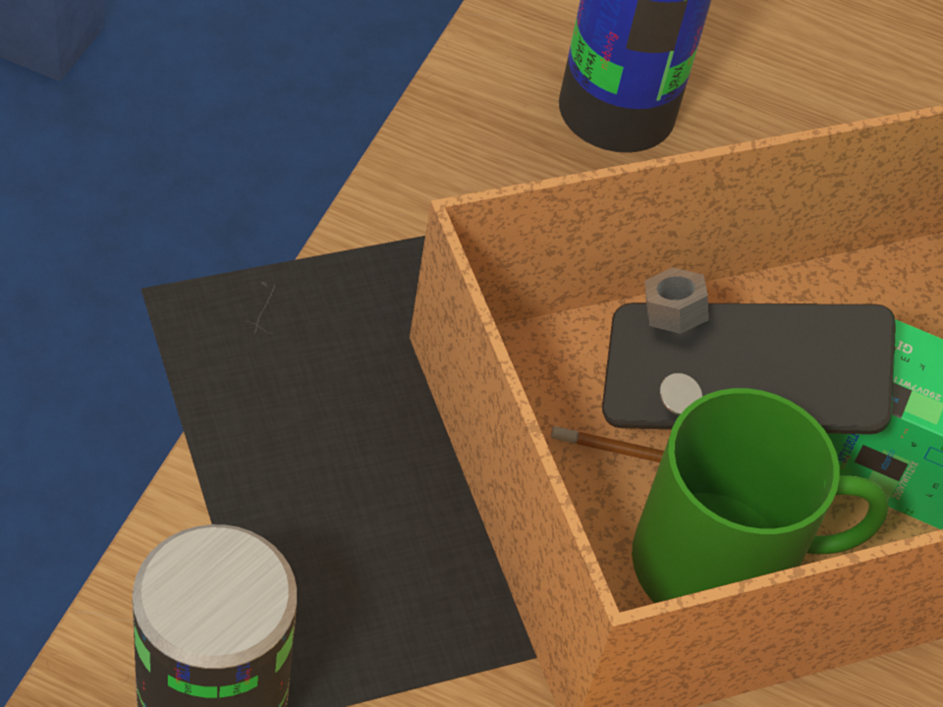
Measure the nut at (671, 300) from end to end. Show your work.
Actual size ≈ 3.3 cm
Edge pixels: (646, 303), (707, 297)
Size in pixels = √((707 - 646)² + (303 - 297)²) = 61 px
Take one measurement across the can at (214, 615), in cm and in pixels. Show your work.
Actual size ≈ 7.2 cm
Edge pixels: (133, 615), (295, 615)
Size in pixels = 295 - 133 = 162 px
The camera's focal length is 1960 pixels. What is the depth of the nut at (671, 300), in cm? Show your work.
Depth = focal length × actual size / size in pixels = 1960 × 3.3 / 61 = 106.0 cm
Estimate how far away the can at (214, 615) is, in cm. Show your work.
Depth = focal length × actual size / size in pixels = 1960 × 7.2 / 162 = 87.1 cm
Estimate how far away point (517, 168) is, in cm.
120.7
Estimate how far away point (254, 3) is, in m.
2.54
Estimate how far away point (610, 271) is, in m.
1.12
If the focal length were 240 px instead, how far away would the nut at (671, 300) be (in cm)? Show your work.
Depth = focal length × actual size / size in pixels = 240 × 3.3 / 61 = 13.0 cm
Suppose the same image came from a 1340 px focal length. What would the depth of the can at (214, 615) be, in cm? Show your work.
Depth = focal length × actual size / size in pixels = 1340 × 7.2 / 162 = 59.6 cm
